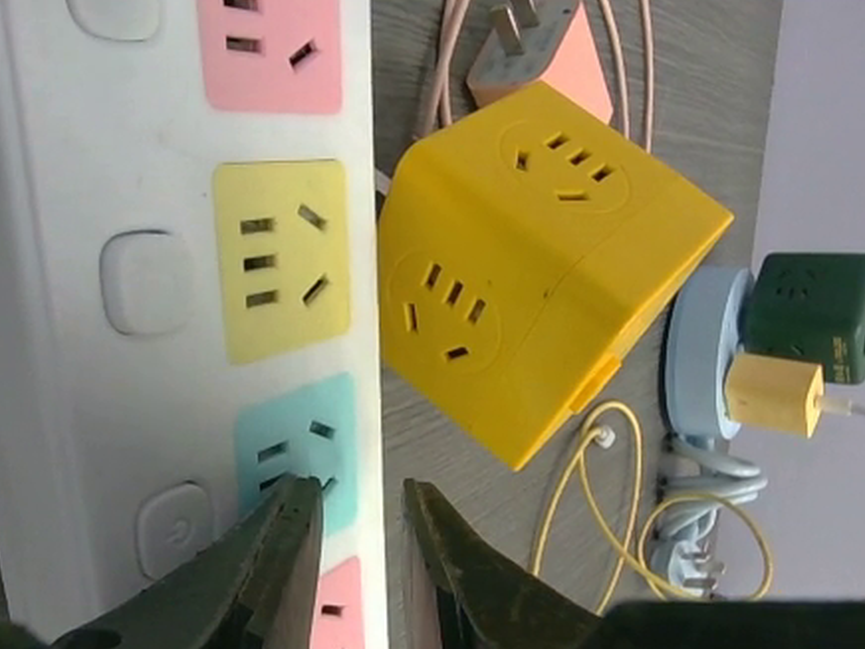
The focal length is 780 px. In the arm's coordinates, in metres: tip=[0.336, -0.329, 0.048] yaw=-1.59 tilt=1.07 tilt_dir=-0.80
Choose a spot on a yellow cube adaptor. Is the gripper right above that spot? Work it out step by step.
Yellow cube adaptor: at (544, 290)
Spot straight below the gripper: (308, 488)
Offset right in the image ≈ 0.035 m
Offset up in the image ≈ 0.039 m
Image right, in the arm's axes = (cos(yaw), sin(yaw)) = (cos(-1.59), sin(-1.59)) = (-0.019, -1.000)
Image up, in the arm's axes = (-sin(yaw), cos(yaw)) = (1.000, -0.019)
Move = offset right × image right + offset up × image up = 0.035 × (-0.019, -1.000) + 0.039 × (1.000, -0.019) = (0.038, -0.036) m
Target = tip + move = (0.336, -0.329) + (0.038, -0.036) = (0.374, -0.365) m
Length of the move = √(0.038² + (-0.036)²) = 0.052 m
Lined up (within 0.02 m)? 0.052 ≥ 0.02, so no
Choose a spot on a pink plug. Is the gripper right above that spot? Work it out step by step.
Pink plug: at (554, 62)
Spot straight below the gripper: (308, 488)
Offset right in the image ≈ 0.109 m
Offset up in the image ≈ 0.098 m
Image right, in the arm's axes = (cos(yaw), sin(yaw)) = (cos(-1.59), sin(-1.59)) = (-0.019, -1.000)
Image up, in the arm's axes = (-sin(yaw), cos(yaw)) = (1.000, -0.019)
Move = offset right × image right + offset up × image up = 0.109 × (-0.019, -1.000) + 0.098 × (1.000, -0.019) = (0.096, -0.111) m
Target = tip + move = (0.336, -0.329) + (0.096, -0.111) = (0.432, -0.440) m
Length of the move = √(0.096² + (-0.111)²) = 0.147 m
Lined up (within 0.02 m)? 0.147 ≥ 0.02, so no
